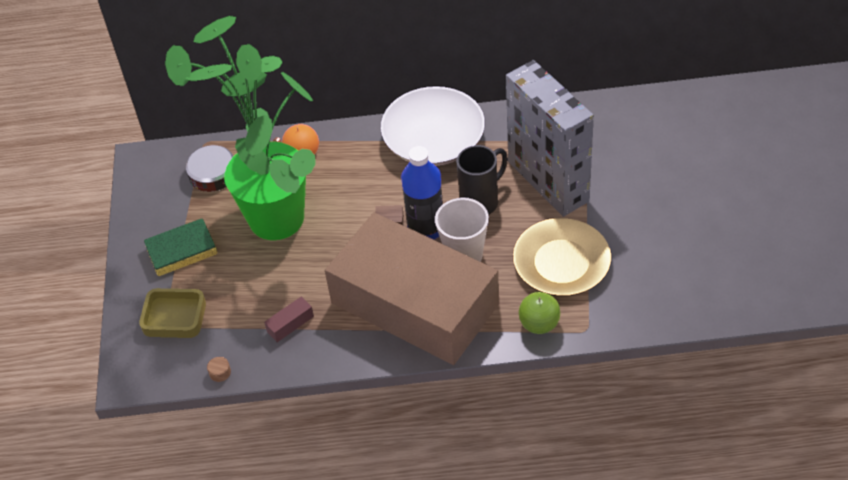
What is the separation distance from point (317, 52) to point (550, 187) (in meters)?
0.628

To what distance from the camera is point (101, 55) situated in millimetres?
3586

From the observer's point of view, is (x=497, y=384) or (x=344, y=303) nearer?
(x=344, y=303)

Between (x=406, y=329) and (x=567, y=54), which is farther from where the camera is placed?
(x=567, y=54)

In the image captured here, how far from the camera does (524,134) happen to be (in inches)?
85.91

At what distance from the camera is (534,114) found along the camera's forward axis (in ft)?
6.931

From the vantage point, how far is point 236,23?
2499 millimetres

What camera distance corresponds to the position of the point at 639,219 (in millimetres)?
2199

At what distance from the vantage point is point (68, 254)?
3160 mm

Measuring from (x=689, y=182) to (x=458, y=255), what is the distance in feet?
1.482

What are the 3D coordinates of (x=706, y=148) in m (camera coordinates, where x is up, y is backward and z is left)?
(0.158, -2.287, -0.489)

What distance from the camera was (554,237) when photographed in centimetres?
217.8

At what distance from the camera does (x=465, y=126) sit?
7.681 feet

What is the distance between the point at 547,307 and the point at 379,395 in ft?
2.970

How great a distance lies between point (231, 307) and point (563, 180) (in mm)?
576

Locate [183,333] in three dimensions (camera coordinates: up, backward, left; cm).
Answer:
(-14.9, -210.0, 38.2)

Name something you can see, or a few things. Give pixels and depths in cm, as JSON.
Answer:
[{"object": "cup", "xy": [463, 225], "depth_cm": 216.2}, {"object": "tray", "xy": [172, 313], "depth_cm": 213.8}]

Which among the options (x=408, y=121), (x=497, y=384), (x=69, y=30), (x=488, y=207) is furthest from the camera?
(x=69, y=30)
